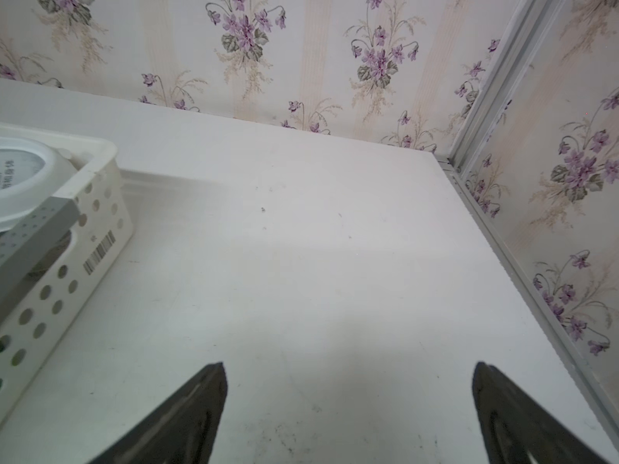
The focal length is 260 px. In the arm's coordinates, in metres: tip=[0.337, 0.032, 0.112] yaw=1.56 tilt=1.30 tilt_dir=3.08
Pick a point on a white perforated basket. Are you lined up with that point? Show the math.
White perforated basket: pixel (108, 218)
Where the gripper would land, going straight down: (314, 444)
Error right in the picture ≈ -0.171 m
Error up in the picture ≈ 0.111 m
Picture right, in the arm's axes = (cos(yaw), sin(yaw)) = (cos(1.56), sin(1.56)) = (0.011, 1.000)
Picture up, in the arm's axes = (-sin(yaw), cos(yaw)) = (-1.000, 0.011)
Move = error right · picture right + error up · picture up = -0.171 · (0.011, 1.000) + 0.111 · (-1.000, 0.011) = (-0.113, -0.170) m
Goal = tip + move = (0.337, 0.032) + (-0.113, -0.170) = (0.224, -0.138) m
Distance to move = √((-0.113)² + (-0.170)²) = 0.204 m
Lined up (within 0.02 m)? 0.204 ≥ 0.02, so no
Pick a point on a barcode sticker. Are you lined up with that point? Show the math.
Barcode sticker: pixel (108, 240)
Where the gripper would land, going straight down: (314, 444)
Error right in the picture ≈ -0.173 m
Error up in the picture ≈ 0.104 m
Picture right, in the arm's axes = (cos(yaw), sin(yaw)) = (cos(1.56), sin(1.56)) = (0.011, 1.000)
Picture up, in the arm's axes = (-sin(yaw), cos(yaw)) = (-1.000, 0.011)
Move = error right · picture right + error up · picture up = -0.173 · (0.011, 1.000) + 0.104 · (-1.000, 0.011) = (-0.106, -0.172) m
Goal = tip + move = (0.337, 0.032) + (-0.106, -0.172) = (0.231, -0.140) m
Distance to move = √((-0.106)² + (-0.172)²) = 0.202 m
Lined up (within 0.02 m)? 0.202 ≥ 0.02, so no
